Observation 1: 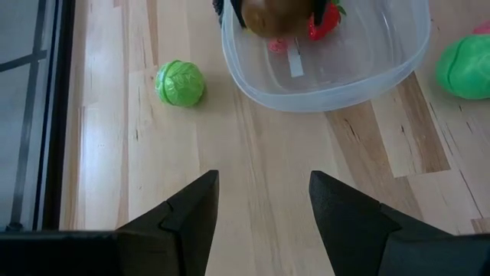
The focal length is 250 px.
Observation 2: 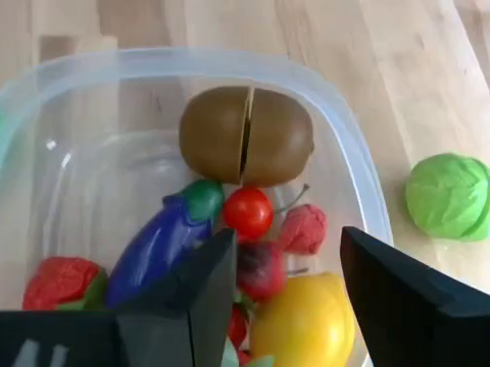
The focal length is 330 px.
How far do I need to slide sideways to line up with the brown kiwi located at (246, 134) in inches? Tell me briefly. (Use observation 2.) Roughly 0.7 inches to the left.
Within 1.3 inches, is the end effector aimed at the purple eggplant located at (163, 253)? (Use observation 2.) No
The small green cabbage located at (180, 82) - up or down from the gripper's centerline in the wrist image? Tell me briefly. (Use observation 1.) Up, as the camera sees it.
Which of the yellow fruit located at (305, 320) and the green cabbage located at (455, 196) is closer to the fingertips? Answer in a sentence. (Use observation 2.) It's the yellow fruit that's closer.
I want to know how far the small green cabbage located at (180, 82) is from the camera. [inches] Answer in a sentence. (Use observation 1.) The depth is 9.9 inches.
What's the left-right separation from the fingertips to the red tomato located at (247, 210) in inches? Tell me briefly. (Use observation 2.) Just about 0.7 inches to the left.
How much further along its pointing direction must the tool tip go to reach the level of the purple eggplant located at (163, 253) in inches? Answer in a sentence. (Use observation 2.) It's 0.7 inches.
